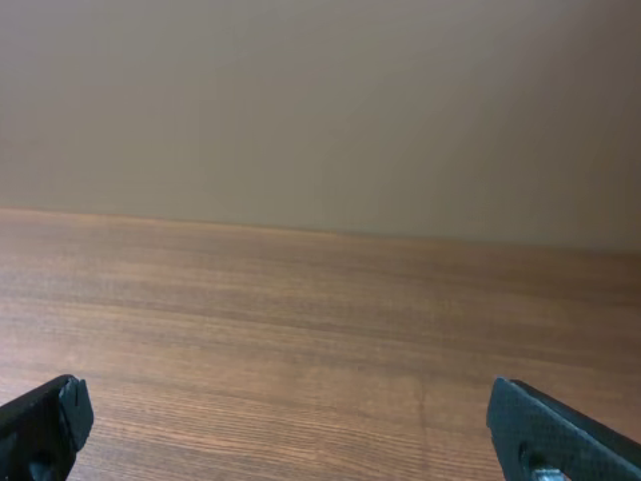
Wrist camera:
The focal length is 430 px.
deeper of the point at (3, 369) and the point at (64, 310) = the point at (64, 310)
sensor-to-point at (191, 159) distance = 23.5 in
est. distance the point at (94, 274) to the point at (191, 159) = 8.0 in
